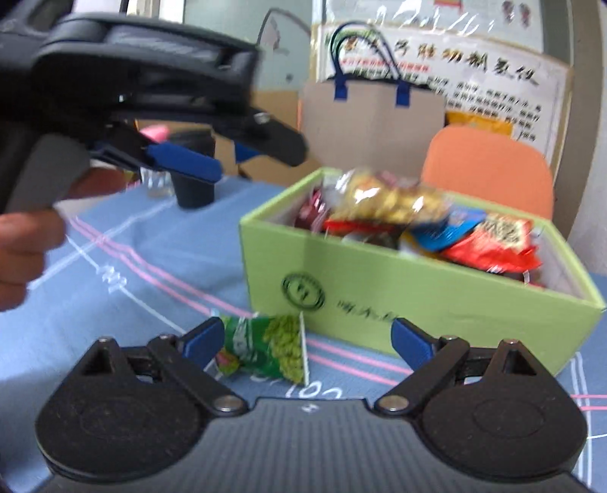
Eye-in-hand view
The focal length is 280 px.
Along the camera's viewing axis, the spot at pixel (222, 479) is 1.3 in out.
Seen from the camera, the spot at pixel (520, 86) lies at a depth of 24.1 in.
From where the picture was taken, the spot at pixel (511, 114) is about 27.0 in away.
